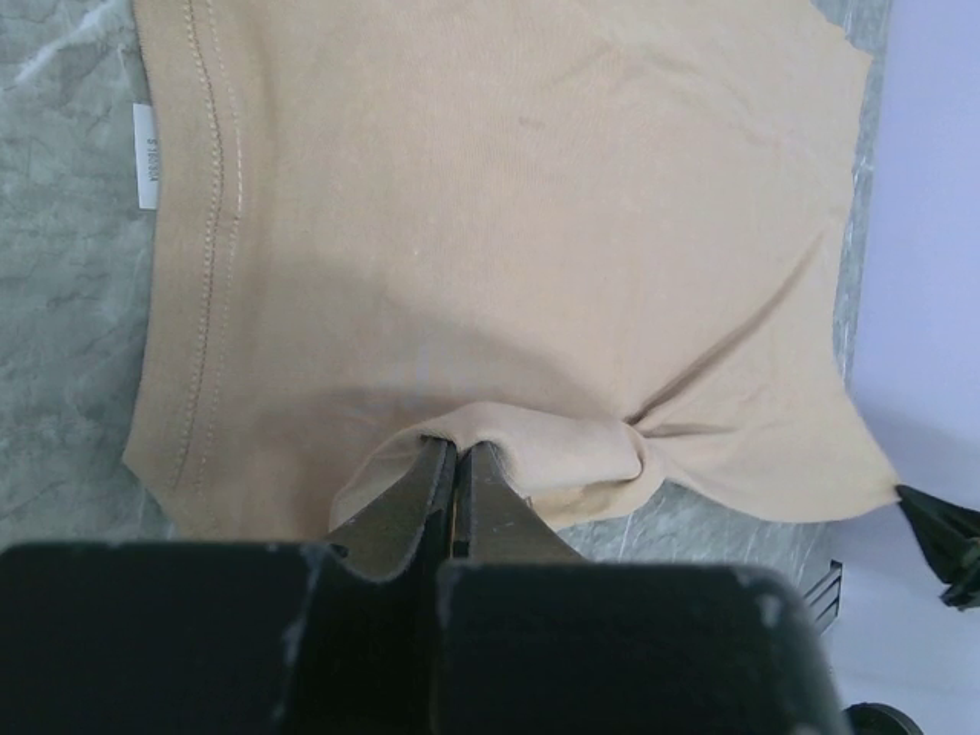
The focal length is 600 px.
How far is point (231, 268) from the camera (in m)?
0.201
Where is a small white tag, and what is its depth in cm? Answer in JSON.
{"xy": [147, 149], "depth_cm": 17.8}
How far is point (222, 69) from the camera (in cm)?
19.0
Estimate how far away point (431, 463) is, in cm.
11.6
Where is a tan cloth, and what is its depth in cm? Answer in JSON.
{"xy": [539, 228], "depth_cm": 30.2}
